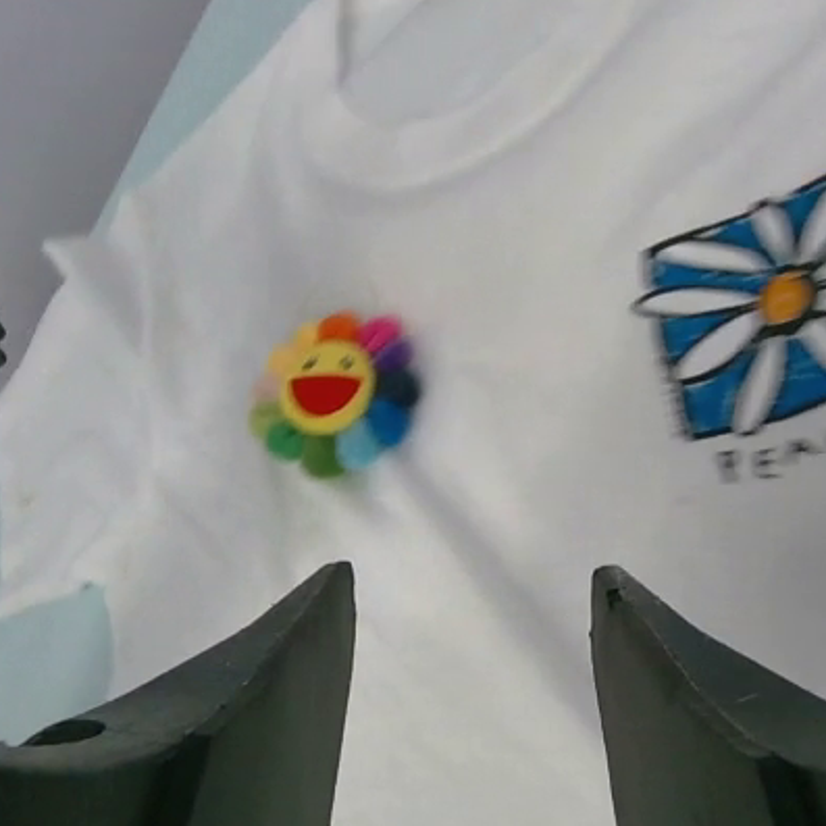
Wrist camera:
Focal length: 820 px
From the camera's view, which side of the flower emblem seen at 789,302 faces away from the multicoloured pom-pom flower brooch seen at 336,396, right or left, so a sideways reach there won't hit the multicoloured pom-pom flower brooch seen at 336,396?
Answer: right
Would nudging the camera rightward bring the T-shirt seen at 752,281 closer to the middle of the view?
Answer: yes
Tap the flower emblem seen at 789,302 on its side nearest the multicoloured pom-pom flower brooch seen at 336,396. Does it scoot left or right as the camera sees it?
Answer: right
